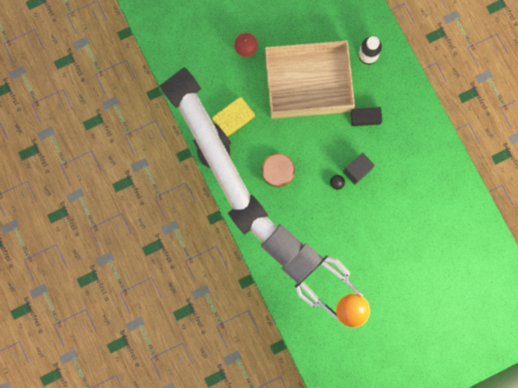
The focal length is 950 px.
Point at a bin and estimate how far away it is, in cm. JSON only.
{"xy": [309, 79], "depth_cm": 251.9}
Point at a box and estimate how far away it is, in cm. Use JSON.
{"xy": [366, 116], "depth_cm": 246.8}
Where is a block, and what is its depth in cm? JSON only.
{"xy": [358, 168], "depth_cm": 241.4}
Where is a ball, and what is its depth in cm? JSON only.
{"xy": [337, 182], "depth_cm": 243.7}
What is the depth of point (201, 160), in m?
2.451
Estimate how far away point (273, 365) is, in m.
3.042
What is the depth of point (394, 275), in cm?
243.8
